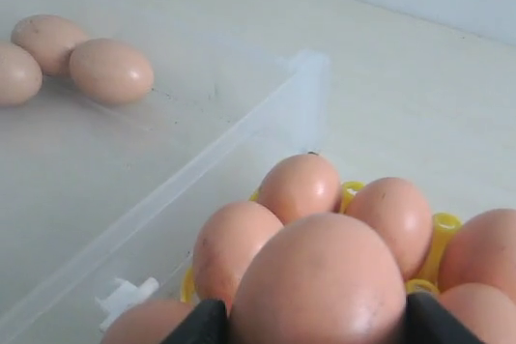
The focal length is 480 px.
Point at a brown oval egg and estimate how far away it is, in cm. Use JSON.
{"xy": [316, 317], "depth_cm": 9.5}
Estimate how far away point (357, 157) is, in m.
0.328
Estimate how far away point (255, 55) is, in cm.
28.7
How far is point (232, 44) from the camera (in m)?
0.293
